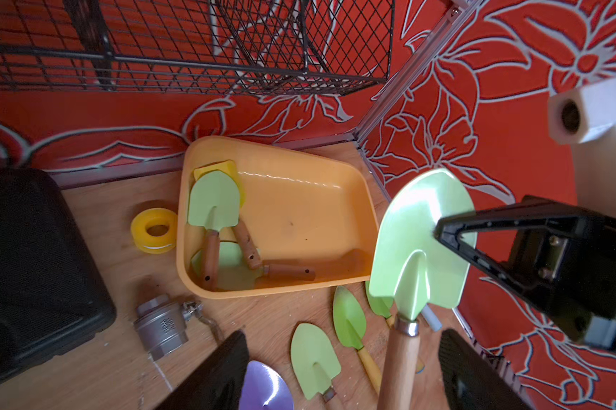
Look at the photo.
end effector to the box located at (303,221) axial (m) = 0.37
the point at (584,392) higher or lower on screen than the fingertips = lower
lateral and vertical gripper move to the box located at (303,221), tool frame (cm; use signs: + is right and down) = (-8, 16)
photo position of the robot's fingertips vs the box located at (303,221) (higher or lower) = lower
